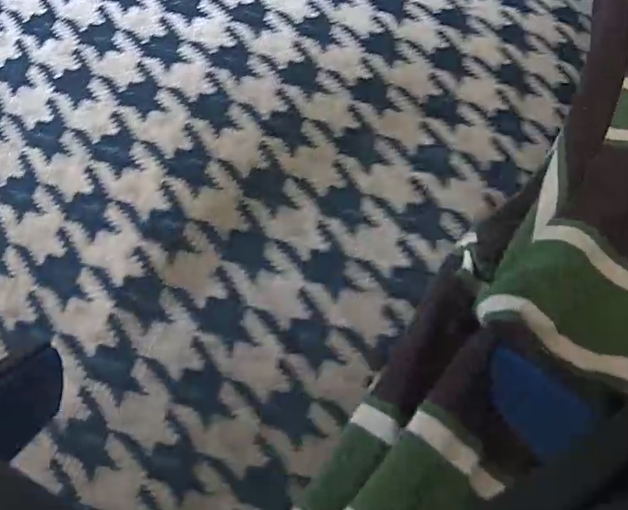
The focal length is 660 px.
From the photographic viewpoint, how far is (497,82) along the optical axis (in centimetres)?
22.8

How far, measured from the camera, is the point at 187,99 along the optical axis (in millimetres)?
208

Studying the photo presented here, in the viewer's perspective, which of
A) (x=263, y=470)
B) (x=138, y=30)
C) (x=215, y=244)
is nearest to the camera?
(x=263, y=470)

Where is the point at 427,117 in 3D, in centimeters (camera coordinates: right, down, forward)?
(3.8, -4.6, 21.7)

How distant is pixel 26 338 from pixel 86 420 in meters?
0.029

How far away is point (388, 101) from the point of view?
0.715 ft

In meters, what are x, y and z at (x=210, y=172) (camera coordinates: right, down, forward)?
(-0.032, -0.025, 0.199)

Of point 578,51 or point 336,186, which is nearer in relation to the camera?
point 336,186

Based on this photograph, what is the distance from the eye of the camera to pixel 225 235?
191 mm

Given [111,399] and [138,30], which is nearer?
[111,399]

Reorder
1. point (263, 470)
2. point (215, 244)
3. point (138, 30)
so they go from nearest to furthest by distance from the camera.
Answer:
1. point (263, 470)
2. point (215, 244)
3. point (138, 30)

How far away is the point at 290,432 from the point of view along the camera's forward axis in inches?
6.64

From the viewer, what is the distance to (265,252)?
19.1cm

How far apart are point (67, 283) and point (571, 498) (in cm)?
14.9

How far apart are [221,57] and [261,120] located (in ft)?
0.095

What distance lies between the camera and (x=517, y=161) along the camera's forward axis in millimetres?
214

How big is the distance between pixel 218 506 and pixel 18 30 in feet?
0.580

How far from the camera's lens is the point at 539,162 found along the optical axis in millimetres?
216

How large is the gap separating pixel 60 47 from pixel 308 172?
100mm

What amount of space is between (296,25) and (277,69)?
0.072 ft

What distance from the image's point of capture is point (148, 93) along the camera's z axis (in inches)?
8.18

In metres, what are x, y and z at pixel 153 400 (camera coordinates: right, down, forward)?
(-0.042, 0.039, 0.168)

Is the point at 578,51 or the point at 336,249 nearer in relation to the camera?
the point at 336,249
